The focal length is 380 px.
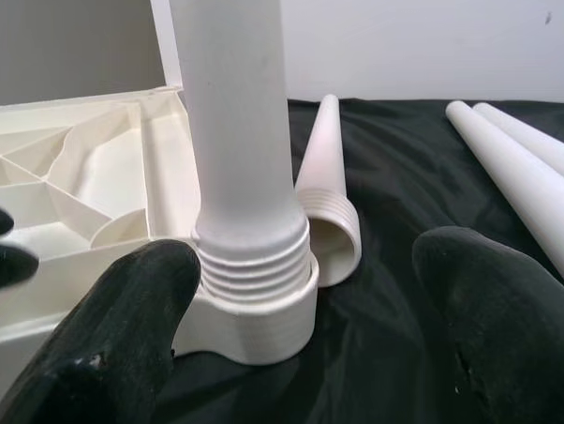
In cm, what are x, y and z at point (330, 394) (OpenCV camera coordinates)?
(2.0, 7.7, 16.2)

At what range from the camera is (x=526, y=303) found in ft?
0.215

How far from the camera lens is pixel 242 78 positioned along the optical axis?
139 mm

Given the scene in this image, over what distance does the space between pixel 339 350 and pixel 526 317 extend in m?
0.127

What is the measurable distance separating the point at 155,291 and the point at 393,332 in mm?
150

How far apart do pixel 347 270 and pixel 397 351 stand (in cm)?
5.9

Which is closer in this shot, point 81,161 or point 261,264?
point 261,264

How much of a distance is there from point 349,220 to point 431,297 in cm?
14.0

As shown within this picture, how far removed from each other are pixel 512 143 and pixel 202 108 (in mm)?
294

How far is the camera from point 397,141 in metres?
0.449

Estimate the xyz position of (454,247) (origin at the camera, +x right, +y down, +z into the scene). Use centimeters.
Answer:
(3.9, 0.8, 8.6)

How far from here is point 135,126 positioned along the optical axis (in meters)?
0.531

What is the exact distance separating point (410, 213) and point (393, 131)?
0.638 feet

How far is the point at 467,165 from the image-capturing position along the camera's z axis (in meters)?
0.375

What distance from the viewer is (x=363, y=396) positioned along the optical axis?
161 mm

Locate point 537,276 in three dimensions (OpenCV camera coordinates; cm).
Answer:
(4.6, 1.1, 6.9)

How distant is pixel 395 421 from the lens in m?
0.150

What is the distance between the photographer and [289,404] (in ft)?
0.522

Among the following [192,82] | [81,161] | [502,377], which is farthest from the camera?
[81,161]

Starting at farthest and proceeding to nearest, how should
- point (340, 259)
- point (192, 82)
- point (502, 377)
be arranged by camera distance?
point (340, 259) > point (192, 82) > point (502, 377)

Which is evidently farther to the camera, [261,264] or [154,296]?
[261,264]

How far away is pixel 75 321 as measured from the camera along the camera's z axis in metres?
0.063

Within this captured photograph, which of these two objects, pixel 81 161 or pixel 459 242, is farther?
pixel 81 161
